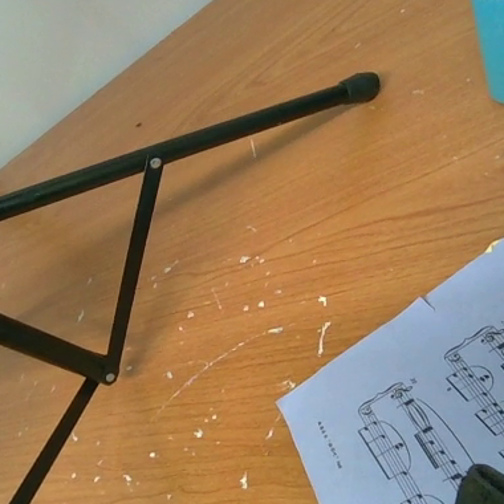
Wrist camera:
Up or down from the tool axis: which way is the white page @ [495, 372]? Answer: down
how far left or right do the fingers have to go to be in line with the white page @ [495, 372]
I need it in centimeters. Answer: right 12.3 cm
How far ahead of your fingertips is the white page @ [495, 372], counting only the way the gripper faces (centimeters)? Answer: ~11.1 cm
